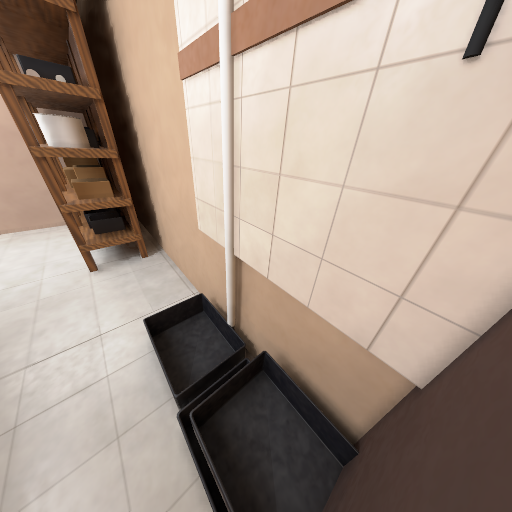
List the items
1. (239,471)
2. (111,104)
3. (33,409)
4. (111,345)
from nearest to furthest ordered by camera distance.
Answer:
(239,471) < (33,409) < (111,345) < (111,104)

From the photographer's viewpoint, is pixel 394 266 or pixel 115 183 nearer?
pixel 394 266

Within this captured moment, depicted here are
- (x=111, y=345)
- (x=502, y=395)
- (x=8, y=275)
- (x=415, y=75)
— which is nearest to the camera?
(x=502, y=395)

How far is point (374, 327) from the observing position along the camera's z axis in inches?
20.26

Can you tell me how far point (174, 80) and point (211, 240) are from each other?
922 millimetres

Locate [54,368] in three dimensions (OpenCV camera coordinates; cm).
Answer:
(-131.4, 73.4, 117.4)

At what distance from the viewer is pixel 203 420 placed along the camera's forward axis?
80.7 cm

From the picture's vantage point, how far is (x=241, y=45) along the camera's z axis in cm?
55.6

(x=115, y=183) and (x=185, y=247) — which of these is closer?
(x=185, y=247)

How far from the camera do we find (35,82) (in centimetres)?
129.8

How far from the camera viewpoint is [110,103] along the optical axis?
2328 mm

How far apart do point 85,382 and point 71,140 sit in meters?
1.969

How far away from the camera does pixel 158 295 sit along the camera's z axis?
5.864ft

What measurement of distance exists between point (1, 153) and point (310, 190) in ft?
13.484

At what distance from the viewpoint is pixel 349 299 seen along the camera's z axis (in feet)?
1.797

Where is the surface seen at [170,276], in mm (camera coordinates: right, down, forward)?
(-975, 234, 2052)

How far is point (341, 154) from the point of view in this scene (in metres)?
0.446

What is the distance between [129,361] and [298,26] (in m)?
1.799

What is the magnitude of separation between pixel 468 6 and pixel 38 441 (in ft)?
6.538

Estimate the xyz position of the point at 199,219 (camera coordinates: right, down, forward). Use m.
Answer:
(-0.378, -0.244, 1.203)

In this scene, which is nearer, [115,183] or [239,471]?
[239,471]

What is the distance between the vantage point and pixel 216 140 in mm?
809

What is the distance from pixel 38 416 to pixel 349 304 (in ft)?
5.508
